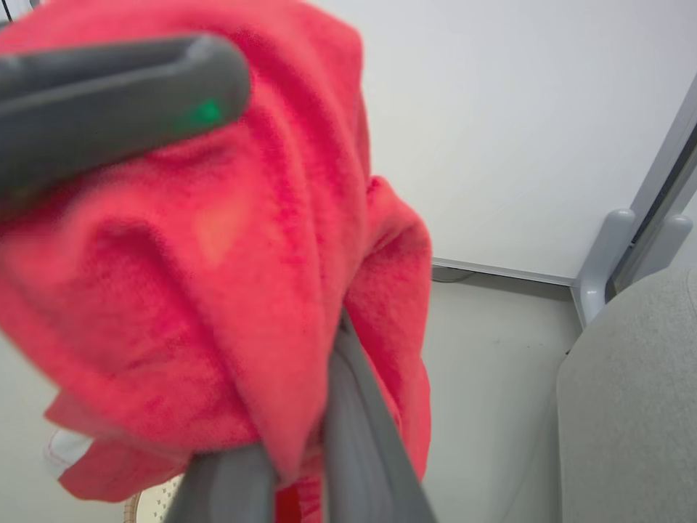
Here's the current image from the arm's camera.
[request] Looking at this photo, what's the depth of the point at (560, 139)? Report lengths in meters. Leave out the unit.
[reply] 0.575
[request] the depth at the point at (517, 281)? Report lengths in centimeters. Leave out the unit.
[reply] 83.2
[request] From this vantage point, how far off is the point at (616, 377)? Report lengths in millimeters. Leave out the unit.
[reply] 372
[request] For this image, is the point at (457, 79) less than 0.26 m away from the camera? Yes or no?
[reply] No
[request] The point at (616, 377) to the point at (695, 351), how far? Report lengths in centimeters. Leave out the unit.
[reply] 7.7
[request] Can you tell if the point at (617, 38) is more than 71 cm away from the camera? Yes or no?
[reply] No
